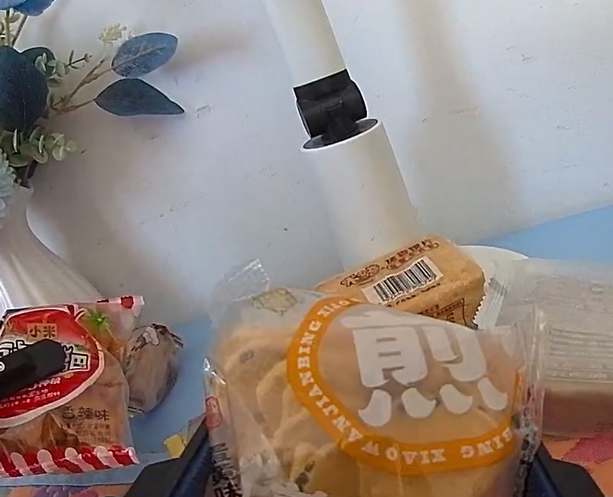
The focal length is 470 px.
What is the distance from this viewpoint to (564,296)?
0.175 meters

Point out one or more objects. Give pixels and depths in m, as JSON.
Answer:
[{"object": "tan wrapped bar", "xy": [405, 279], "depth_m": 0.214}, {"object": "white lamp pole", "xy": [337, 121], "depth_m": 0.227}]

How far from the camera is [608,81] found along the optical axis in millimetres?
257

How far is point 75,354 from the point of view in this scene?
207mm

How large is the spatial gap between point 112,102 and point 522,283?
0.889 feet

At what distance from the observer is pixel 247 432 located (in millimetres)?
90

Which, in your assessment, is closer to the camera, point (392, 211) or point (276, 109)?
point (392, 211)

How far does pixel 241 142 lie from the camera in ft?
1.038

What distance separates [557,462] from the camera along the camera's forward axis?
0.080 m

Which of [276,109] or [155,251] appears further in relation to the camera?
[155,251]

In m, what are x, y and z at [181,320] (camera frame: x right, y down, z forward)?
(-0.109, 0.060, 0.390)

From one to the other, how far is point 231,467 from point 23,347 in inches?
6.58

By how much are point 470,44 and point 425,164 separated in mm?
89

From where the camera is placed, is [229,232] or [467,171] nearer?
[467,171]

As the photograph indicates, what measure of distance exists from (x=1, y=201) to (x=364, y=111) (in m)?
0.232

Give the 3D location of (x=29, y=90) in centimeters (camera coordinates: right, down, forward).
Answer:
(-18.4, -10.8, 25.4)

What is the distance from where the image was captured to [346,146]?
22.2cm

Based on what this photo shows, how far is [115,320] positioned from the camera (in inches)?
9.38
